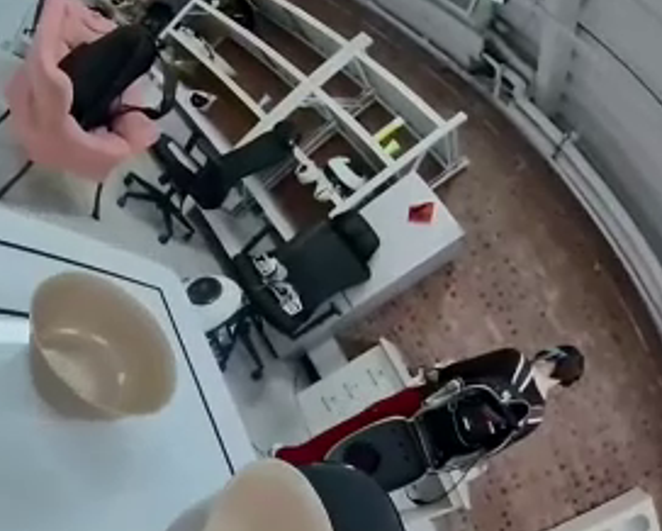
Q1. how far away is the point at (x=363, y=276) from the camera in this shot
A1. Approximately 2471 millimetres.

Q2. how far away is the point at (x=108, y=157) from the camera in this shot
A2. Approximately 1618 millimetres.

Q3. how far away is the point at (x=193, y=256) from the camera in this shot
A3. Approximately 2638 millimetres.

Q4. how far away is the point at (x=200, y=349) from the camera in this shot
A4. Approximately 396 millimetres.

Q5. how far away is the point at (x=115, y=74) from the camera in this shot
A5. Approximately 1513 millimetres.

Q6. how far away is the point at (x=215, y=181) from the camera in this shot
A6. Approximately 2420 millimetres.

